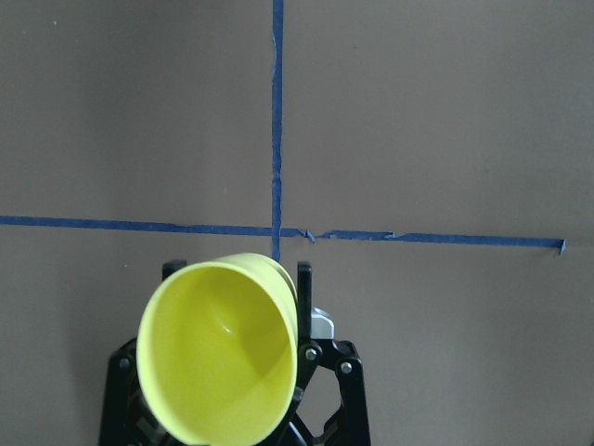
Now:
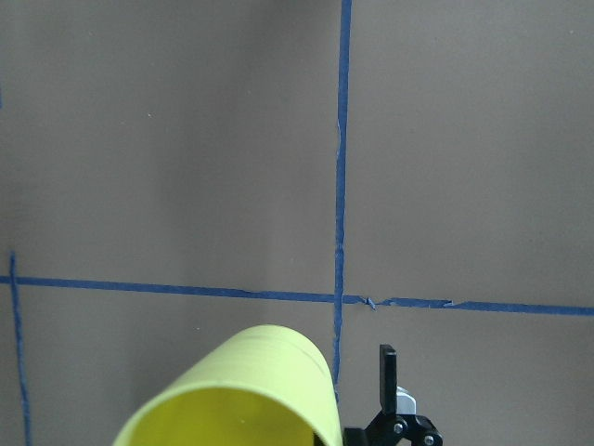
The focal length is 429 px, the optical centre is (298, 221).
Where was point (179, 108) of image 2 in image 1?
[90, 14]
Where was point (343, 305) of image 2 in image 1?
[281, 238]
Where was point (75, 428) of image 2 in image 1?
[0, 374]
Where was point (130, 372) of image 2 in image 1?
[54, 313]
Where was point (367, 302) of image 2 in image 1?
[305, 235]
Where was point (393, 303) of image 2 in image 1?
[333, 236]
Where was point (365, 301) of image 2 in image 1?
[304, 234]
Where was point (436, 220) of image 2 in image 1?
[379, 147]
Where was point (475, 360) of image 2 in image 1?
[415, 293]
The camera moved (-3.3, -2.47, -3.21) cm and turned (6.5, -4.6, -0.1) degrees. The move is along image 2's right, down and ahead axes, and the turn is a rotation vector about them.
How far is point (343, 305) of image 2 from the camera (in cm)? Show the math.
Same point in image 1: (281, 238)
Lens distortion: small
With the camera's turn undone = (281, 238) rotated by (-6.5, 4.6, 0.1) degrees = (315, 287)
Parallax in x = 315 - 343 = -28 px
Pixels from centre = 315 - 298 = 17 px
Depth = (focal length * move right - pixels from centre * move ahead) / parallax = (429 * (-3.3) - 17 * (-3.21)) / (-28) = (-1415.7 - (-54.57)) / (-28) = -1361.13 / (-28) = 48.6 cm
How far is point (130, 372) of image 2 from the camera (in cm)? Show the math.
Same point in image 1: (54, 313)
Lens distortion: small
With the camera's turn undone = (54, 313) rotated by (-6.5, 4.6, 0.1) degrees = (91, 360)
Parallax in x = 91 - 130 = -39 px
Pixels from centre = 91 - 298 = -207 px
Depth = (focal length * move right - pixels from centre * move ahead) / parallax = (429 * (-3.3) - (-207) * (-3.21)) / (-39) = (-1415.7 - 664.47) / (-39) = -2080.17 / (-39) = 53.3 cm
